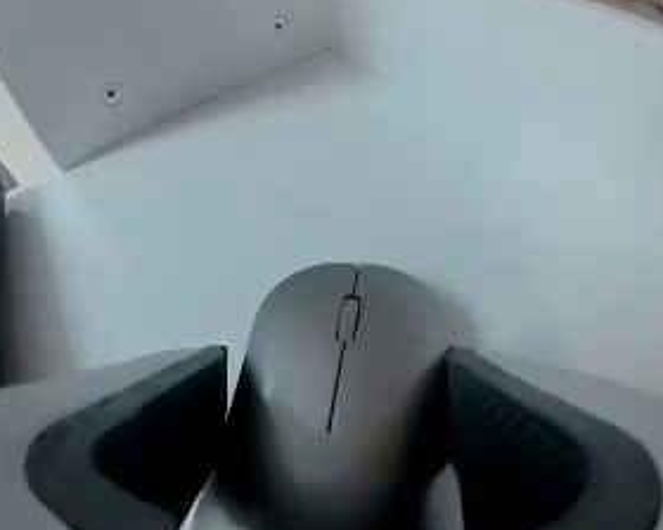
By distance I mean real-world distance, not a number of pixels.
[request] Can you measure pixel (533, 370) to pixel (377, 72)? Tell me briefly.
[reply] About 0.224 m.
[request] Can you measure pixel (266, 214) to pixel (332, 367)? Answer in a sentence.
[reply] The distance is about 0.108 m.
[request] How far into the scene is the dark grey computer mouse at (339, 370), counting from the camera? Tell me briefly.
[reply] 0.074 m from the camera.
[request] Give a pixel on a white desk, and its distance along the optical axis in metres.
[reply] (616, 192), 0.136 m
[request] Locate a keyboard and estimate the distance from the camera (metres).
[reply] I don't see any keyboard in this image.
